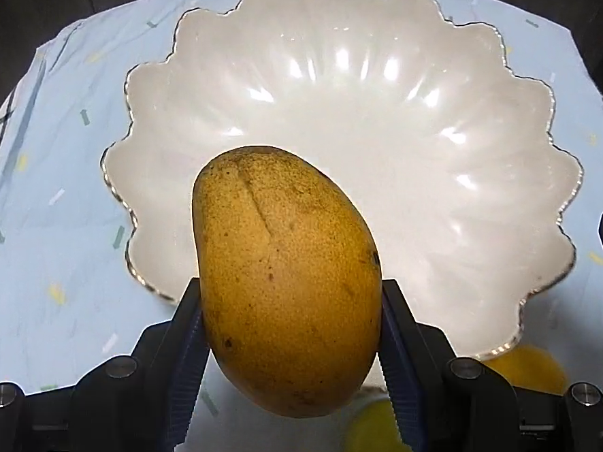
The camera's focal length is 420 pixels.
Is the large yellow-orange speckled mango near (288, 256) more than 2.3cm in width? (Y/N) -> Y
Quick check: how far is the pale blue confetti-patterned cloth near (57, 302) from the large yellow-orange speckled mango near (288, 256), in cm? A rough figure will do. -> About 21cm apart.
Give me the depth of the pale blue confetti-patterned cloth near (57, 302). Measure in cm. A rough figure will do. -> The camera is 23cm from the pale blue confetti-patterned cloth near (57, 302).
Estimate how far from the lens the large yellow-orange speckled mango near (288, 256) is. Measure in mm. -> 95mm.
